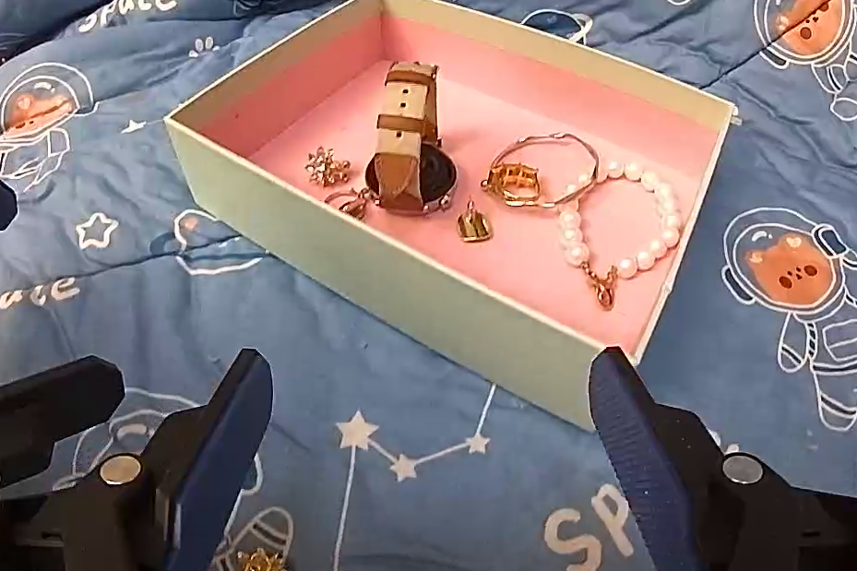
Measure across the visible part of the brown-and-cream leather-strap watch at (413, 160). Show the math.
True size ≈ 6.2 cm
Edges: (403, 214), (432, 66)
Apparent size = √((432 - 403)² + (214 - 66)²) = 151 px
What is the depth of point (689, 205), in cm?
24.7
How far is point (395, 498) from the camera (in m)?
0.159
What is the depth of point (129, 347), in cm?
19.0
